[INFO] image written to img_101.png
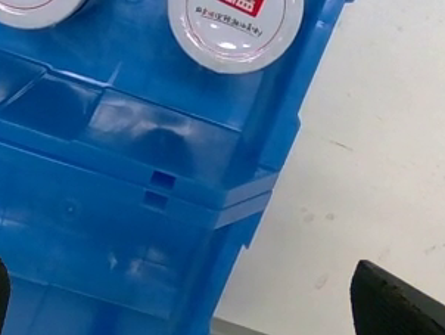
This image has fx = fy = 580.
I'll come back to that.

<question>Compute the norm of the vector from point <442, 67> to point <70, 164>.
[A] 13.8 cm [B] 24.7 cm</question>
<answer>B</answer>
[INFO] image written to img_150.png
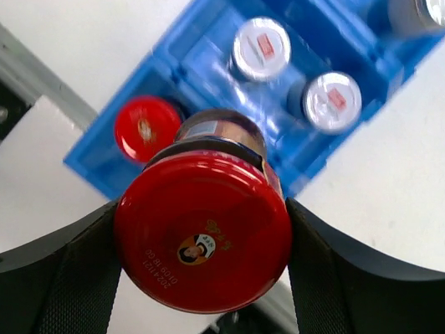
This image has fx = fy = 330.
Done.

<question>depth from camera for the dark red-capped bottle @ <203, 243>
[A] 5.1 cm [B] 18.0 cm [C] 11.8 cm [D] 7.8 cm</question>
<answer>C</answer>
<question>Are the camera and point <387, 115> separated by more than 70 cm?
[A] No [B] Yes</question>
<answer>A</answer>
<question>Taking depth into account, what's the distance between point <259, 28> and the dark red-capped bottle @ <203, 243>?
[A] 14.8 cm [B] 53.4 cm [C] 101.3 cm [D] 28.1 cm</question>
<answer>D</answer>
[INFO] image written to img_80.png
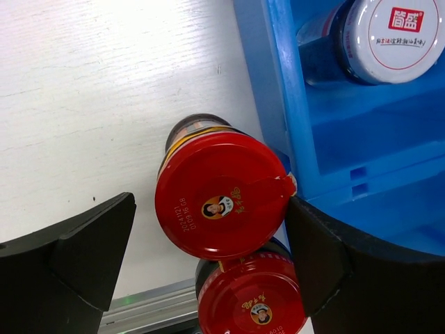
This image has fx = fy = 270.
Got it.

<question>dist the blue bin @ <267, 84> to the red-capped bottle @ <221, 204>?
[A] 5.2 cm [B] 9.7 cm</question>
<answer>B</answer>
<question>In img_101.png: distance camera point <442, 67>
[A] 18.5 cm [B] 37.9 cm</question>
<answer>B</answer>
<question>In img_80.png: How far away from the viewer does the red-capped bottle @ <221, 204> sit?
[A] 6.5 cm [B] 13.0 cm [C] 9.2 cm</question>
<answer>B</answer>
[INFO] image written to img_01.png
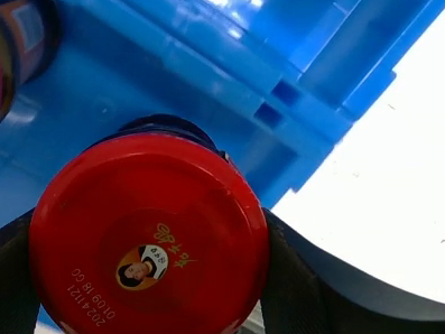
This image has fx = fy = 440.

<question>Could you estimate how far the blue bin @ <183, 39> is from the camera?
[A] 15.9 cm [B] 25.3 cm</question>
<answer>A</answer>
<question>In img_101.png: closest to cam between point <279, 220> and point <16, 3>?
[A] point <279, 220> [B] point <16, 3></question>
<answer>B</answer>
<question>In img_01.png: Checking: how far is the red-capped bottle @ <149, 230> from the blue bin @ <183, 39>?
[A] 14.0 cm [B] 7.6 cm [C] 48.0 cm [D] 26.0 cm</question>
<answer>B</answer>
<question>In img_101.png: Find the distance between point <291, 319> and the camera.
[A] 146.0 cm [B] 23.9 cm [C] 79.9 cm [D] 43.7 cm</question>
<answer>D</answer>
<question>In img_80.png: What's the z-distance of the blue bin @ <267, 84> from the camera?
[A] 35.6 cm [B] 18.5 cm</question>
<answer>B</answer>
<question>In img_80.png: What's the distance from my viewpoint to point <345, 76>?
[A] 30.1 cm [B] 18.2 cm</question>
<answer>B</answer>
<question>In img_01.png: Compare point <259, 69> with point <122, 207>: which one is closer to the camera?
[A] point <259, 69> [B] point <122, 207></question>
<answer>B</answer>
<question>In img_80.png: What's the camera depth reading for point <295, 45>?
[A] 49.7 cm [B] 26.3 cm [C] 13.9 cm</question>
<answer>C</answer>
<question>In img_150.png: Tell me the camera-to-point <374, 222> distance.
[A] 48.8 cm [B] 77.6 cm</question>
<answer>A</answer>
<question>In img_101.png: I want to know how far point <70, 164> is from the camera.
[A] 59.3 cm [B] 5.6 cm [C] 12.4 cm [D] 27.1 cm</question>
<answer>D</answer>
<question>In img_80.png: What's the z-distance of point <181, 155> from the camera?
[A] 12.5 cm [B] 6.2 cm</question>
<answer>A</answer>
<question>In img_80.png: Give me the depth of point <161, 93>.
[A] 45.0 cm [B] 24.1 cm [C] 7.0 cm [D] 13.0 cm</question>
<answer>B</answer>
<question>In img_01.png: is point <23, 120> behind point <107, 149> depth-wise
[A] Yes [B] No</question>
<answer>A</answer>
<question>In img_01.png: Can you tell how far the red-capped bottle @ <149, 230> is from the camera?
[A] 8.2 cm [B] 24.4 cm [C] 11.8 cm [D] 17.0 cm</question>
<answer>C</answer>
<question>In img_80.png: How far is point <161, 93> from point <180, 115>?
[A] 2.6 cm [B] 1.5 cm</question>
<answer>A</answer>
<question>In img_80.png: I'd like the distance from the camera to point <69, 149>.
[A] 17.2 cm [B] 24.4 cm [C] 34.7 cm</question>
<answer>B</answer>
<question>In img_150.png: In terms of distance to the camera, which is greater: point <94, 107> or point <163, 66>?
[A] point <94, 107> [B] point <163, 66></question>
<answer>A</answer>
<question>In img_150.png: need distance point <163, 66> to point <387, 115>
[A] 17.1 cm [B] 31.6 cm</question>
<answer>B</answer>
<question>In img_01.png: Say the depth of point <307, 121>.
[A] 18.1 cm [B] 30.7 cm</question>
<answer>A</answer>
